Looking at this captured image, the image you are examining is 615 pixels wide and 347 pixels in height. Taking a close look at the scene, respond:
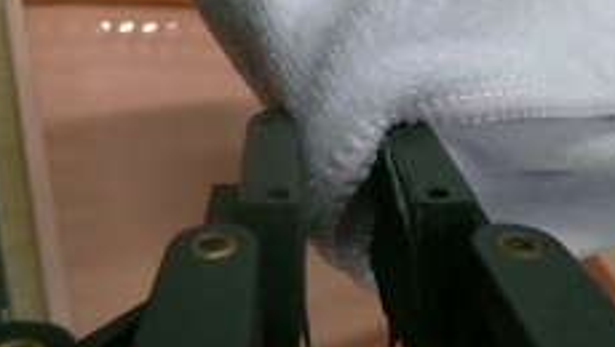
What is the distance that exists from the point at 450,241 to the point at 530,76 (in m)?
0.064

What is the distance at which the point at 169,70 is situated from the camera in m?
0.327

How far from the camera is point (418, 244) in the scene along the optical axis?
80 mm

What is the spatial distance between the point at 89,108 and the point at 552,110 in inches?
9.13

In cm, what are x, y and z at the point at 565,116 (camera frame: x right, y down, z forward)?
(5.5, -1.3, 12.7)

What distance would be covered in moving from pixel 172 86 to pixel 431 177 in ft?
0.852

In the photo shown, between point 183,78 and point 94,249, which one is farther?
point 183,78

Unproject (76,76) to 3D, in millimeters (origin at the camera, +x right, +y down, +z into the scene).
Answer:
(-122, -51, 297)

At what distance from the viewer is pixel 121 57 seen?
317 millimetres

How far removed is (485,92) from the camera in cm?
10.2

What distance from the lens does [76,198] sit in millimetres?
260

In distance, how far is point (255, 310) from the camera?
63mm

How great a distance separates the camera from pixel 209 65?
1.124 ft

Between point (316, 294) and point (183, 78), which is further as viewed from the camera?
point (183, 78)

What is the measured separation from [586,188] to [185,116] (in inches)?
8.76

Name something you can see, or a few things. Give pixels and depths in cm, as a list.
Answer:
- hem (340, 185): 9.8 cm

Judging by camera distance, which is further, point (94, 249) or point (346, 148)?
point (94, 249)

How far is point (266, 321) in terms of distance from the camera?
0.081 meters
